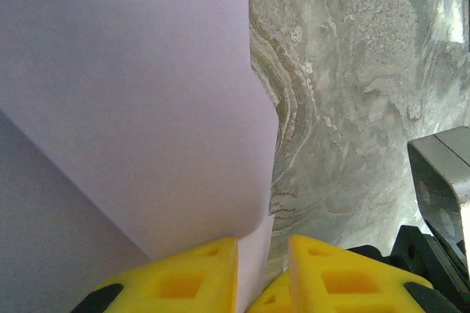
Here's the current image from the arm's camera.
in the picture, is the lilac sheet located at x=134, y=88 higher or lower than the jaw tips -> higher
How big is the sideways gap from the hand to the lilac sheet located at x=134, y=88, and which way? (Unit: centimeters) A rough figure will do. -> 3 left
